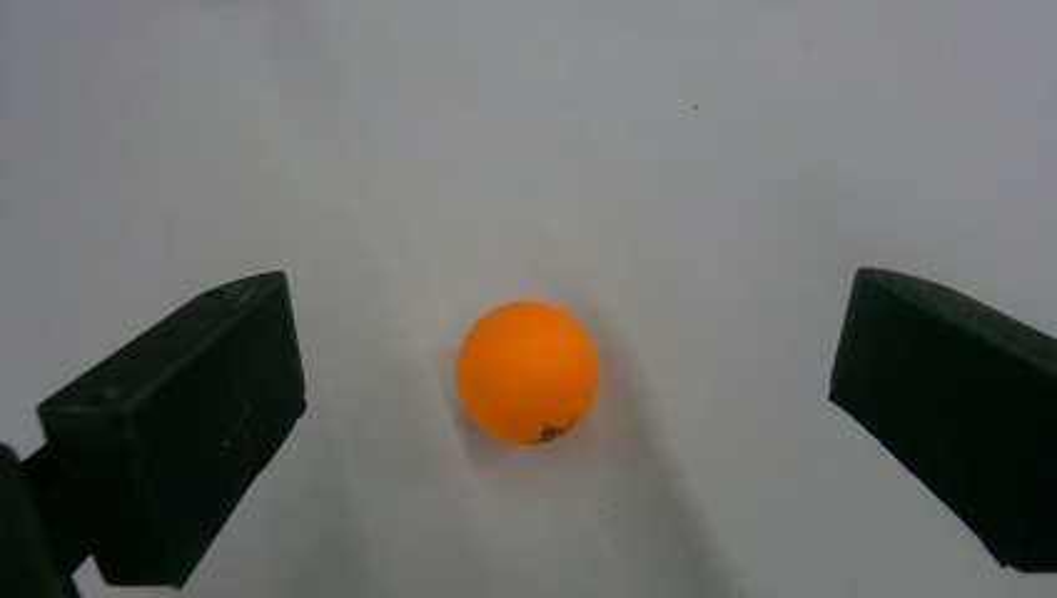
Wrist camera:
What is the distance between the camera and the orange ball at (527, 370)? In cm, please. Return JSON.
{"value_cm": 14.0}
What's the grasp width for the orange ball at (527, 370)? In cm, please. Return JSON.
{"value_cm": 3.9}
